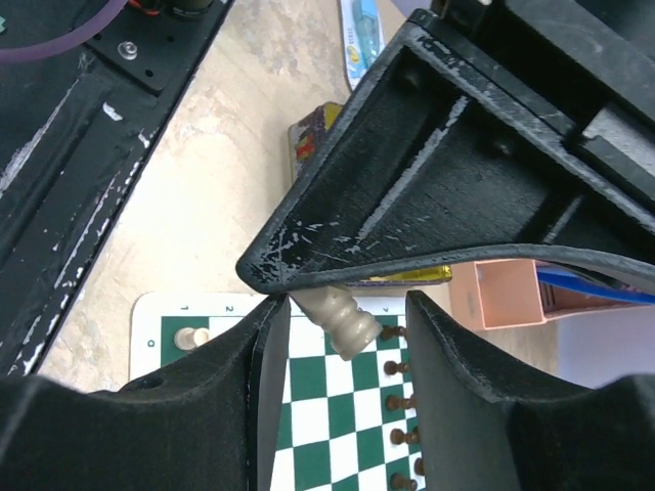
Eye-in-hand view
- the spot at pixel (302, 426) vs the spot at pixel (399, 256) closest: The spot at pixel (399, 256)
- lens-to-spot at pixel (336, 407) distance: 40.9 cm
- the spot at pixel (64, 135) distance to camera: 31.0 cm
